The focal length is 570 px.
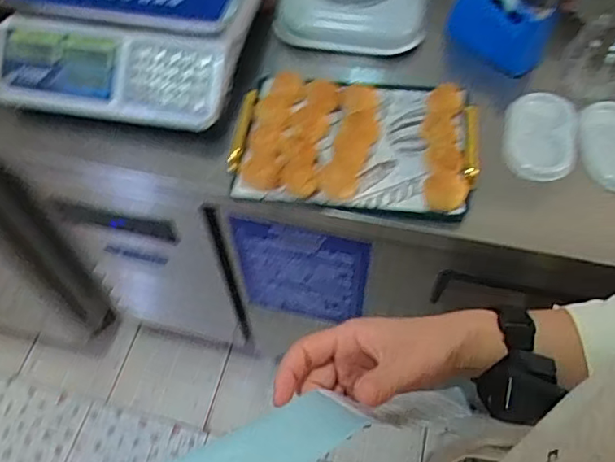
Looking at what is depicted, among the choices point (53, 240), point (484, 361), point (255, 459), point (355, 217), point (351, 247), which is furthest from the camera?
point (53, 240)

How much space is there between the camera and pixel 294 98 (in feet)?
2.571

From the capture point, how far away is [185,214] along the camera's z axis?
32.53 inches

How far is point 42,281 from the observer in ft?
3.597

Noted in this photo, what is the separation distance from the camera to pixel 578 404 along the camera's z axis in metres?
0.355

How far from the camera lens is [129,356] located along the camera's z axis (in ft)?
4.435

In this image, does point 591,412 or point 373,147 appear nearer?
point 591,412

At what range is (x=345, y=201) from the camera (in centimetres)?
70.7

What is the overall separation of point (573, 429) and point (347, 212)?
0.409m

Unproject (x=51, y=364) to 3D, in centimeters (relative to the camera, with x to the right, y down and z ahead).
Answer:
(-63.5, 33.2, 140.0)

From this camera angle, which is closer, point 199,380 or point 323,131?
point 323,131

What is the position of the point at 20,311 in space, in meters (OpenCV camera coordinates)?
(-0.706, 0.197, 1.389)

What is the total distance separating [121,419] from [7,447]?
260mm

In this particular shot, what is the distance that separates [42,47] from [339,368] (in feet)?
2.058

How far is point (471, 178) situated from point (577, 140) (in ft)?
0.590

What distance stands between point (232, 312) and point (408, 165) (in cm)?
50.8

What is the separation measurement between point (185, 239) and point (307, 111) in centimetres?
28.4

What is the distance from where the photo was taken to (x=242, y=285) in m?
0.985

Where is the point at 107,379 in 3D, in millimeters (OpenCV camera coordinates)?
(-506, 376, 1429)

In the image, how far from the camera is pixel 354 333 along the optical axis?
387 mm

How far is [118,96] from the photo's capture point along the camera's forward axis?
76.3 cm

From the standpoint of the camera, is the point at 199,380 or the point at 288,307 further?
the point at 199,380

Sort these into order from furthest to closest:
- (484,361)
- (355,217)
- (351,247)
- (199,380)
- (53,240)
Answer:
(199,380) > (53,240) > (351,247) > (355,217) > (484,361)
